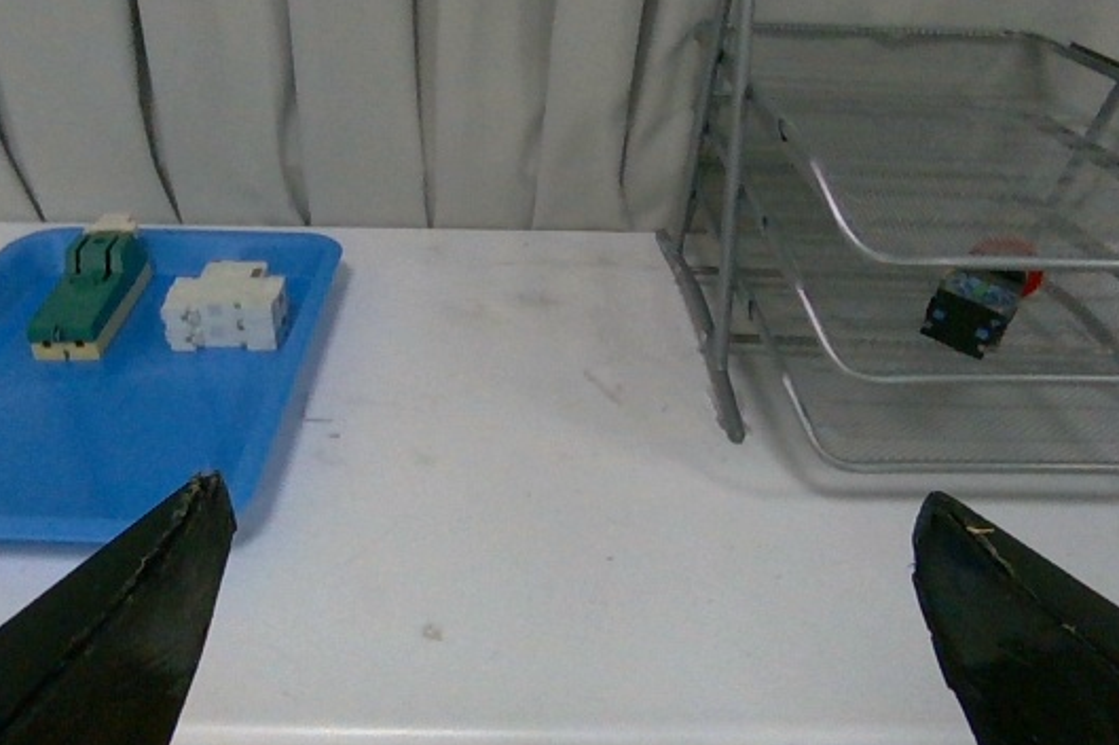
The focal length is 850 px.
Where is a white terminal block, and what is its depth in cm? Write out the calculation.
Position in the image: (227, 310)
Opposite edges: (163, 305), (288, 305)
Apparent size = 288 - 163 = 125 px
True size ≈ 8.4 cm
Distance from the camera = focal length × true size / apparent size = 850 × 8.4 / 125 = 57.1 cm
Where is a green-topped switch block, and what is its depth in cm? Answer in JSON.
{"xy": [87, 288], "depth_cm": 60.1}
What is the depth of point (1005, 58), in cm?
65.6
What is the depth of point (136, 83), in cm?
68.5
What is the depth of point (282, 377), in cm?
52.6
